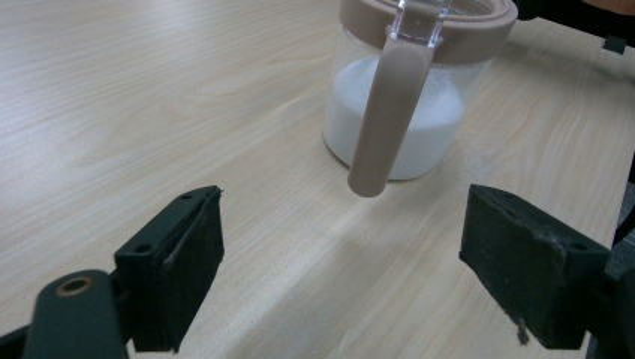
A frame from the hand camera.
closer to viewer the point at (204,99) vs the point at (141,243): point at (141,243)
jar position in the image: (408,96)
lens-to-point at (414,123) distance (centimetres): 16
